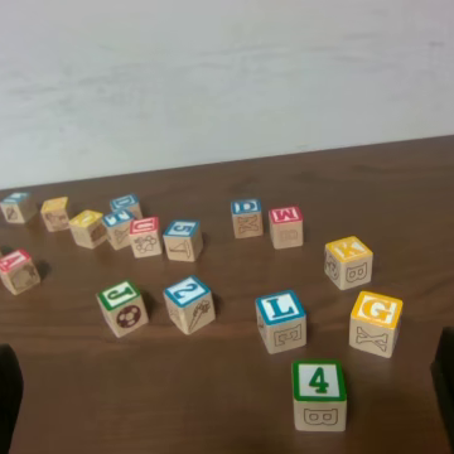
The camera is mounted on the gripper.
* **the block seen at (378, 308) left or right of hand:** right
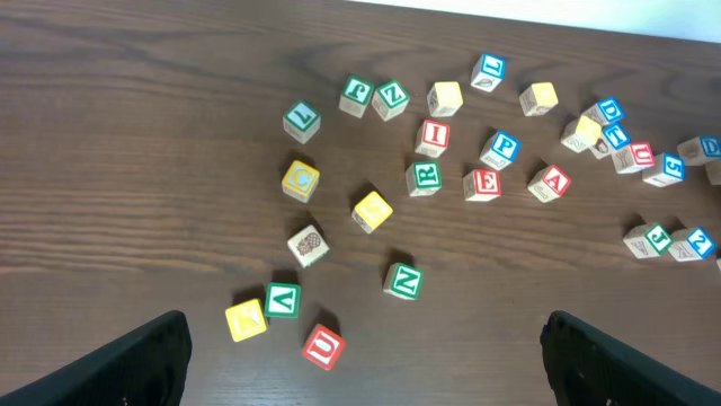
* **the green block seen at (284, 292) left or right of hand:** left
